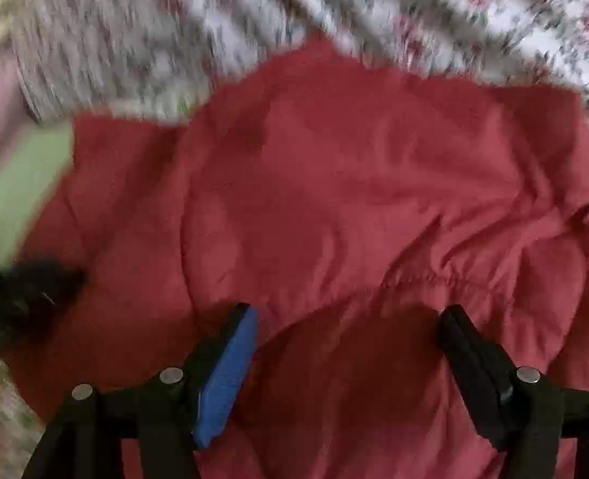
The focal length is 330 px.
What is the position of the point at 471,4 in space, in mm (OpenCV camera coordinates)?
(157, -220, 219)

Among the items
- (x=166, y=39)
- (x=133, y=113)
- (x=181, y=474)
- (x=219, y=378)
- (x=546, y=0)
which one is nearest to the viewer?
(x=181, y=474)

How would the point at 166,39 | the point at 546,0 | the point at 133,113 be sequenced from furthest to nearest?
the point at 133,113 → the point at 166,39 → the point at 546,0

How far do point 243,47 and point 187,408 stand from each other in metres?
0.37

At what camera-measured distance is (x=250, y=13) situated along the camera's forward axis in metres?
0.30

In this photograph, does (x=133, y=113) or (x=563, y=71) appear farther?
(x=133, y=113)

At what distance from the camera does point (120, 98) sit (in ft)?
1.49

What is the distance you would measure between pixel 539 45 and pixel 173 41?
418 millimetres

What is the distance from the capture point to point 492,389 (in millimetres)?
65

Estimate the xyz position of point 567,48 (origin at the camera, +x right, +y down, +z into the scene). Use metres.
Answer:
(0.270, -0.194, 0.208)

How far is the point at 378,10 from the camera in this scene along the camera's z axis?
26.2 centimetres

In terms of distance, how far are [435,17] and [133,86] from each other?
42.5cm

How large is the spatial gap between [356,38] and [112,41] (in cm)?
34.8

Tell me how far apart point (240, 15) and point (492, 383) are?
0.38 meters

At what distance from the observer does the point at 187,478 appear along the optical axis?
4.8 centimetres

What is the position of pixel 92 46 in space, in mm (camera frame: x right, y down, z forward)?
(-330, -286, 382)

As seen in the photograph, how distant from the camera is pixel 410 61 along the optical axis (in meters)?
0.29

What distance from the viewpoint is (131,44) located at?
0.36 meters

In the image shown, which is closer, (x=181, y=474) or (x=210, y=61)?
(x=181, y=474)

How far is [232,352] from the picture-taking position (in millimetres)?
93

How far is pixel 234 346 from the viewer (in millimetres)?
95

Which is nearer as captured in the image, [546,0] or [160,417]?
[160,417]

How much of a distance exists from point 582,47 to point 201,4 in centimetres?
42.0
